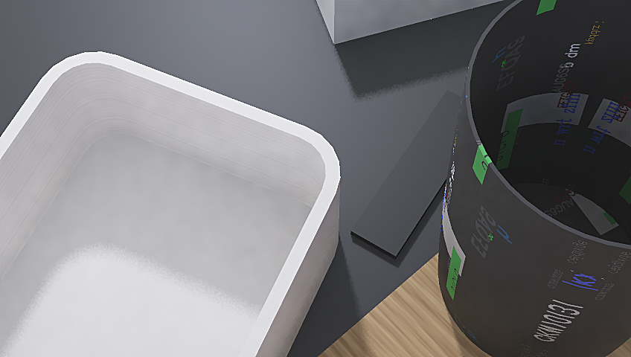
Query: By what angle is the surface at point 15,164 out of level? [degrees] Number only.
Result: 90
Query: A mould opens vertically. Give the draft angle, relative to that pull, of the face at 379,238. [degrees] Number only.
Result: 90
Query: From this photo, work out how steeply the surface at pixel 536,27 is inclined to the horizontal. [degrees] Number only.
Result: 89
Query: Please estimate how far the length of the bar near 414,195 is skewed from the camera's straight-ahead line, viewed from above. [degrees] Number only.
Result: 34
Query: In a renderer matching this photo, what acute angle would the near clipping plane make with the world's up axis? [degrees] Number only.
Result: 62
